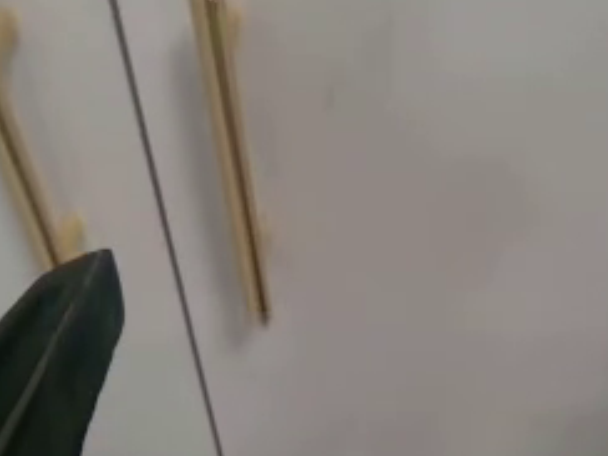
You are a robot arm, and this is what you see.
Which one is closer up, the point at [419, 68] or the point at [534, 267]? The point at [419, 68].
What's the range from the camera to the point at [257, 322]? Around 37 centimeters.
What's the z-distance of the point at [51, 223] from the camera? Around 33 centimeters.
Judging from the image, how far is the point at [51, 223] from the point at [534, 267]? Around 20 centimeters.
Find the real distance, not the image one, between the point at [419, 68] and the point at [257, 322]. Around 15 centimeters.
Does the gap between the lens and the point at [1, 105] exceed 13 centimeters? Yes.
please estimate depth for the point at [13, 115] Around 29 centimeters.
What depth would a depth sensor at the camera report for the point at [529, 150]? Around 30 centimeters.
